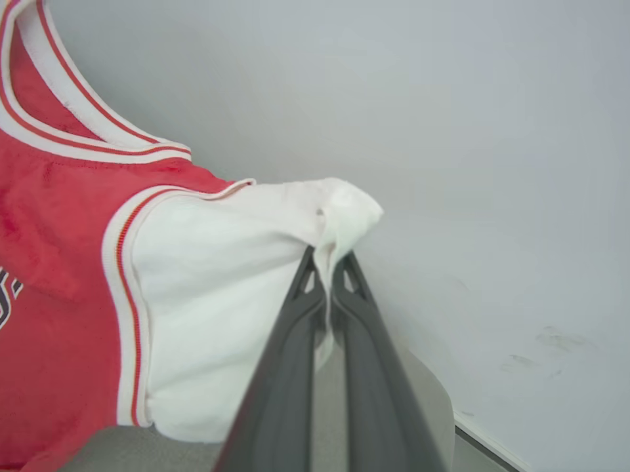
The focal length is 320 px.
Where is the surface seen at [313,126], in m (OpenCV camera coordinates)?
(-0.003, -0.161, 0.471)

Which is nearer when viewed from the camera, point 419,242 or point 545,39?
point 545,39

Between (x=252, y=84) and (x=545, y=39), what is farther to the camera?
(x=252, y=84)

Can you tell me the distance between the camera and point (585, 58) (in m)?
0.30

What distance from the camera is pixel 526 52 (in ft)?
1.05

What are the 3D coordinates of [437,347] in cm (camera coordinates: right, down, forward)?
(25.7, 23.4, 66.6)

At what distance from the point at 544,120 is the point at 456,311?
36.3cm

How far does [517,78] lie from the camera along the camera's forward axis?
1.113 ft

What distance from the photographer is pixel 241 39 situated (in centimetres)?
43.1

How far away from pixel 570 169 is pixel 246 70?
0.45m

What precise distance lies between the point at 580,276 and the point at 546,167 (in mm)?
193

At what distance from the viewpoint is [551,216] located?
0.41 m

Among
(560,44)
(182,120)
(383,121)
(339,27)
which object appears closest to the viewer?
(560,44)

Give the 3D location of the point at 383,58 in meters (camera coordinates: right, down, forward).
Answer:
(0.082, -0.214, 0.378)

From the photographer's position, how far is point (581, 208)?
0.39m

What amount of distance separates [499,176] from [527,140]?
5.5 centimetres

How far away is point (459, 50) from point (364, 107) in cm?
12.8

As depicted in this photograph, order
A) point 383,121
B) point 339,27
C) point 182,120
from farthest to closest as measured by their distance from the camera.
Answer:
point 182,120
point 383,121
point 339,27

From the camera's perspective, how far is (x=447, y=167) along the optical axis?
1.414 feet

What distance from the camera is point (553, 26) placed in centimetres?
29.9

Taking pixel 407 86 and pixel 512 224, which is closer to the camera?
pixel 407 86

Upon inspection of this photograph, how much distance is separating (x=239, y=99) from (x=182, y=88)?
10.9cm

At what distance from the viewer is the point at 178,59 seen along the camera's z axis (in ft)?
1.60
